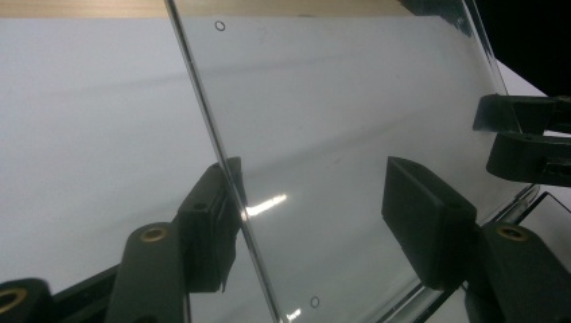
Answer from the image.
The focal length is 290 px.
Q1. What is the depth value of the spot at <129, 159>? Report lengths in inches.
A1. 6 inches

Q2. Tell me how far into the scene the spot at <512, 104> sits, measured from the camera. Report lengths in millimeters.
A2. 179 millimeters

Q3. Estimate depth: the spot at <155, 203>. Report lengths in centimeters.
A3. 14 centimeters

